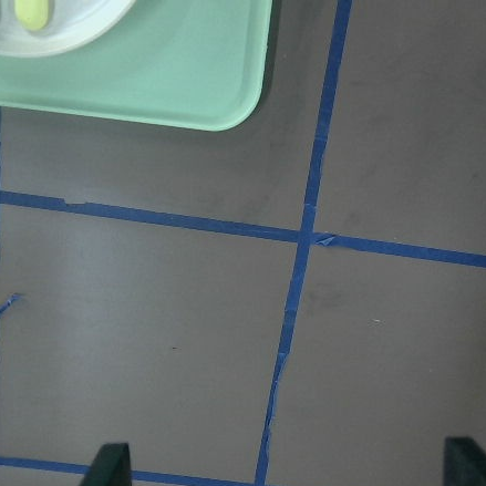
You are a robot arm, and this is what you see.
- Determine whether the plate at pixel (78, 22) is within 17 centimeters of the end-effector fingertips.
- No.
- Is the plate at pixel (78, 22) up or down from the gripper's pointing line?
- Up.
